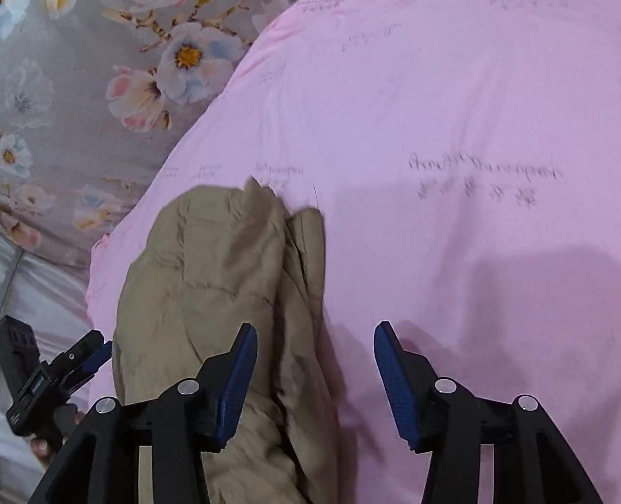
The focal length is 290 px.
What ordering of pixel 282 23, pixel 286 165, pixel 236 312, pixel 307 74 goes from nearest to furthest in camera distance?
pixel 236 312, pixel 286 165, pixel 307 74, pixel 282 23

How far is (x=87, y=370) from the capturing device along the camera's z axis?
0.833ft

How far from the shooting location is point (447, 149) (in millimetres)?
153

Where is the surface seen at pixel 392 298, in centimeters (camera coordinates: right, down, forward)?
(4.2, 2.4, 14.4)

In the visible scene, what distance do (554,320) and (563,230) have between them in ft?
0.132

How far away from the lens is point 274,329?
16.0 cm

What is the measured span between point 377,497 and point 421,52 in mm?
326

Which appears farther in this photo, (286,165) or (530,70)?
(286,165)

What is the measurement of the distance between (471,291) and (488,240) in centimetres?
2.5

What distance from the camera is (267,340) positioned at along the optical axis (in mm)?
151

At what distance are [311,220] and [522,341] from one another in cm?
15.7

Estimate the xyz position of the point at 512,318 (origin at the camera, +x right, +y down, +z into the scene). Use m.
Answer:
(0.085, 0.028, 0.098)

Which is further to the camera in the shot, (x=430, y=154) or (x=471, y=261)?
(x=430, y=154)

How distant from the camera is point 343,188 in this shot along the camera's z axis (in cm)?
20.7

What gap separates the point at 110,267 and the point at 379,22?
92.0 cm

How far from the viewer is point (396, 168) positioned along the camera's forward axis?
0.178 metres

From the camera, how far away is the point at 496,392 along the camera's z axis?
91 mm

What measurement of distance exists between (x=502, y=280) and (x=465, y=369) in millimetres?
42

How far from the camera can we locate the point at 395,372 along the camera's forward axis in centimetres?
8.8

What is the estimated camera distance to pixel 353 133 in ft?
0.738

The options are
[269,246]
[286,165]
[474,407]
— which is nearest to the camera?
[474,407]

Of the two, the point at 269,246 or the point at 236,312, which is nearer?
the point at 236,312

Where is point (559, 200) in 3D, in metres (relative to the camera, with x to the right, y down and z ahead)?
(0.115, -0.024, 0.097)
